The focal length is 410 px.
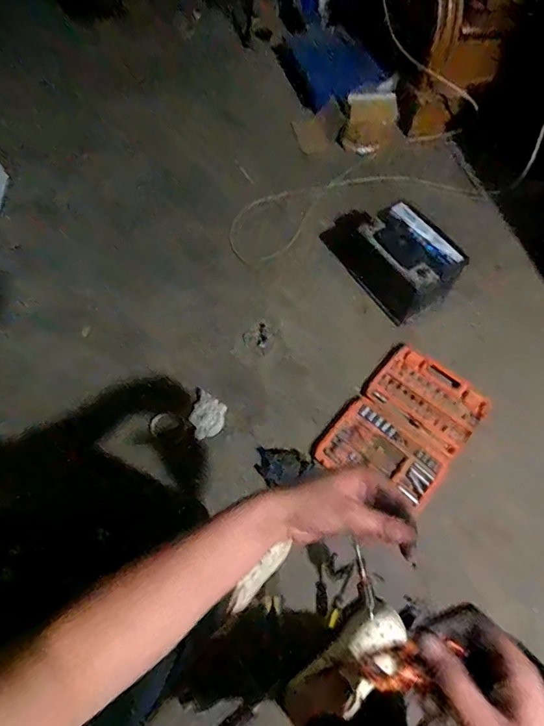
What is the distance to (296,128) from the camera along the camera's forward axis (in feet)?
4.85

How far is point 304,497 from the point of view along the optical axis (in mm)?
354

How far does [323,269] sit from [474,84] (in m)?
0.76

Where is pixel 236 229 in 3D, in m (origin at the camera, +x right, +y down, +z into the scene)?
(-0.111, -0.419, 1.276)

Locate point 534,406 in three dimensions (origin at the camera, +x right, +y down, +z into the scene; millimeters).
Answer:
(682, 112, 1056)

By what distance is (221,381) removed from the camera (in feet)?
3.44

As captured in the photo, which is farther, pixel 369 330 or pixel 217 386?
pixel 369 330

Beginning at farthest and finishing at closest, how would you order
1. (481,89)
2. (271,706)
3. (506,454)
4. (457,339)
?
1. (481,89)
2. (457,339)
3. (506,454)
4. (271,706)

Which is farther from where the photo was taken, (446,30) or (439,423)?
(446,30)

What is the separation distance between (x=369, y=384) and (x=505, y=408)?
38.8cm

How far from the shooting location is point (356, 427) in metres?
0.97

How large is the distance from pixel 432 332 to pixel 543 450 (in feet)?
1.32

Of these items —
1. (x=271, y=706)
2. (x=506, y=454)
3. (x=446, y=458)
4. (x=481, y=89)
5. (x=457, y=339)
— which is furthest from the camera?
(x=481, y=89)

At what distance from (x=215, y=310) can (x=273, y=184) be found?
0.80m

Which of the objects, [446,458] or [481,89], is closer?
[446,458]

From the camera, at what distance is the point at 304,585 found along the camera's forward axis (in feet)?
2.74

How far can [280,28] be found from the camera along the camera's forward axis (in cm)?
165.1

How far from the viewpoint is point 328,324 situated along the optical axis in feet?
3.91

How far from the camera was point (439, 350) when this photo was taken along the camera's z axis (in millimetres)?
1142

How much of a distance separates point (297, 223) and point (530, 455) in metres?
0.90

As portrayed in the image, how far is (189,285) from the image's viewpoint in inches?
45.61

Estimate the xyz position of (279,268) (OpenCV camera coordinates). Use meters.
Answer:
(0.022, -0.283, 1.216)

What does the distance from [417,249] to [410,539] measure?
2.693 feet
